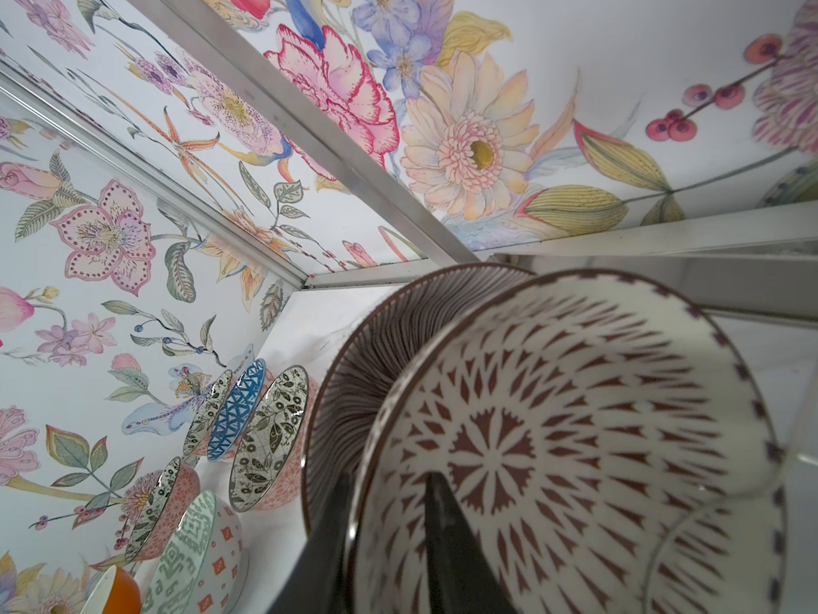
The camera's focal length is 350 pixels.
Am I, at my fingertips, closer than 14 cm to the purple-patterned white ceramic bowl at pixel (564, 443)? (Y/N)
Y
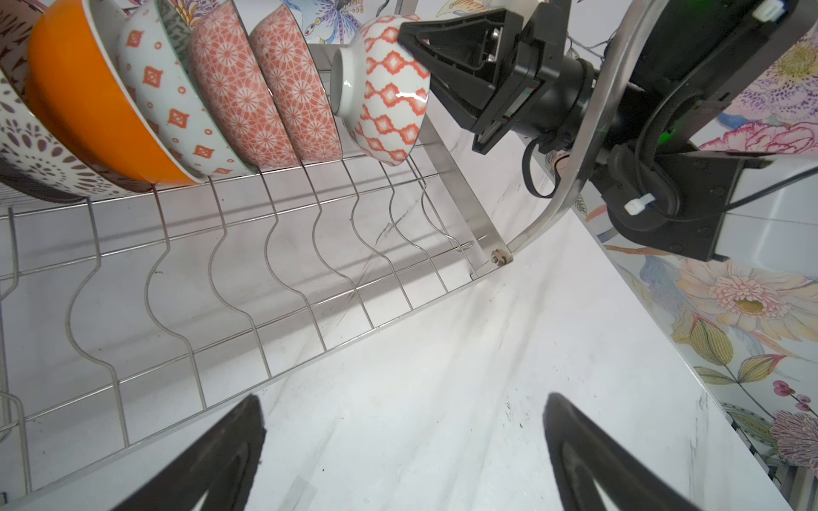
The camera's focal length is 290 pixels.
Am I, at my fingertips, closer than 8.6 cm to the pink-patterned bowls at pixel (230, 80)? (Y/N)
N
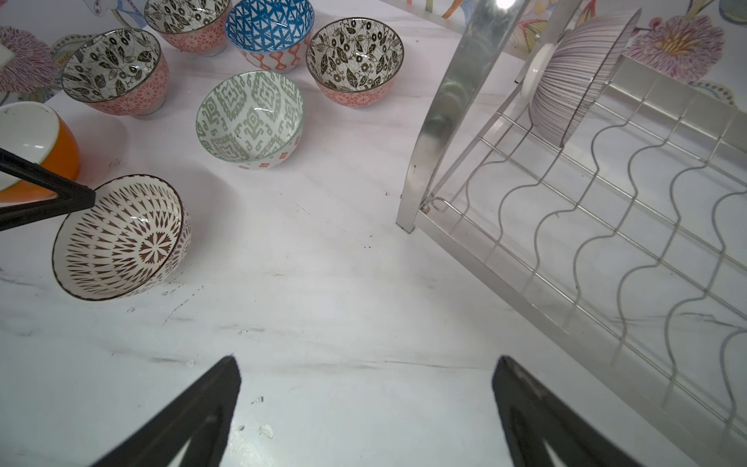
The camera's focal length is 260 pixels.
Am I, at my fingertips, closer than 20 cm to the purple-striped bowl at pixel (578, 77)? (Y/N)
N
